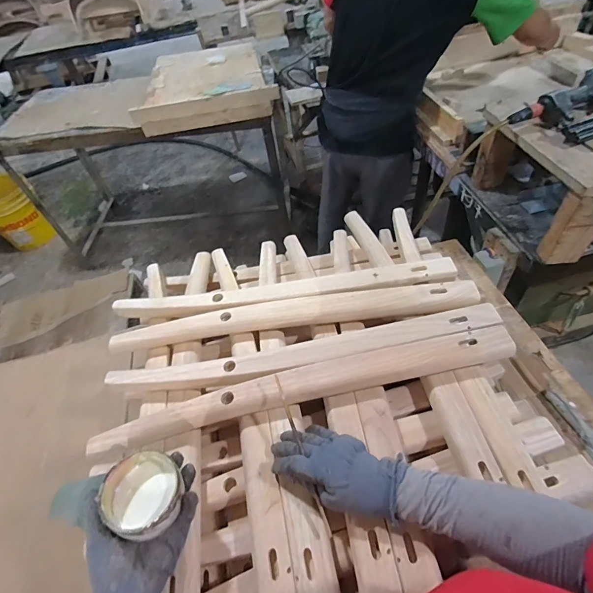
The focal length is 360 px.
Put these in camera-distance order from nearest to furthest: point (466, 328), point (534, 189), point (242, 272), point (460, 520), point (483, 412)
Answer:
point (460, 520) < point (483, 412) < point (466, 328) < point (242, 272) < point (534, 189)

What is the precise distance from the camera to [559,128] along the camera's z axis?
694 mm

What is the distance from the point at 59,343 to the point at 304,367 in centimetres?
167.0

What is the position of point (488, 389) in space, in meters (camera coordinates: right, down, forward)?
(0.278, 0.132, 0.513)

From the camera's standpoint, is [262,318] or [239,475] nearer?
[239,475]

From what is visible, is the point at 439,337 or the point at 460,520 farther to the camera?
the point at 439,337

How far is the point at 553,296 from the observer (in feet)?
4.203

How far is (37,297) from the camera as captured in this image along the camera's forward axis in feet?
7.013

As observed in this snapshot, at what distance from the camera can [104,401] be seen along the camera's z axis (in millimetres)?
726

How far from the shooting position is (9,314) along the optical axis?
6.614 ft

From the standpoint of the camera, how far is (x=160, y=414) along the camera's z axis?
52.4 cm

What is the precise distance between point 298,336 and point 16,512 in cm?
53.6

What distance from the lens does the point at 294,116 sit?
2056 millimetres

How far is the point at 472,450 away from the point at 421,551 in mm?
133

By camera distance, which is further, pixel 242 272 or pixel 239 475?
pixel 242 272

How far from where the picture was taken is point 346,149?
1.222 meters

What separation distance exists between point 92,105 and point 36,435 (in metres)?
1.655

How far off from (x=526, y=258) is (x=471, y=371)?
0.450 meters

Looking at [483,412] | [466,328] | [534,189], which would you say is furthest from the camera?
[534,189]

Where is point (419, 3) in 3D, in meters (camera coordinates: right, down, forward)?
(0.356, -0.847, 0.977)

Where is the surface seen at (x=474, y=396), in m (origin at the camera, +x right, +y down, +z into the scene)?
(0.254, 0.141, 0.507)

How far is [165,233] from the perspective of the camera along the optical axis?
244.8cm

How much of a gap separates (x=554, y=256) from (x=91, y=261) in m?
2.406
